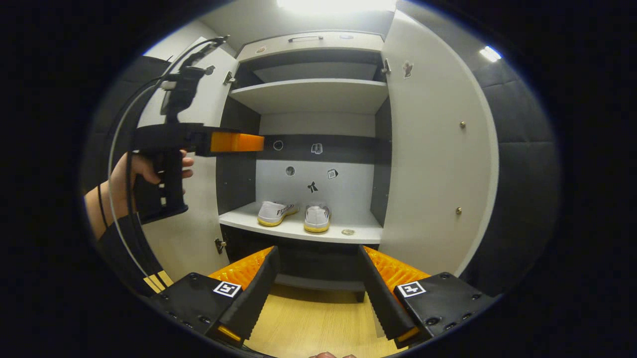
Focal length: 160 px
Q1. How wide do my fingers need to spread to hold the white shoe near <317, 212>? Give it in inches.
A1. 2.4 in

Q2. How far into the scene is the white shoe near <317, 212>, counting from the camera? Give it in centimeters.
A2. 37.0 cm

